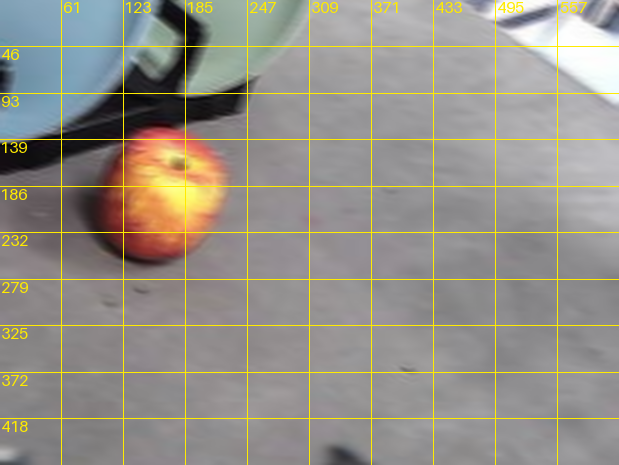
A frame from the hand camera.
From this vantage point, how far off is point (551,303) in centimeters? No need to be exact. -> 74
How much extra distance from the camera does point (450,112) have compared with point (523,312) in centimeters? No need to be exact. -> 19
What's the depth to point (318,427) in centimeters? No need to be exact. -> 55
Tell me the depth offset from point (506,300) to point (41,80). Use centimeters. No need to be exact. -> -12
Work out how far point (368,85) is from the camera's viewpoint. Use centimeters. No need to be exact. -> 89
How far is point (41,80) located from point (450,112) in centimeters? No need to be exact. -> 41
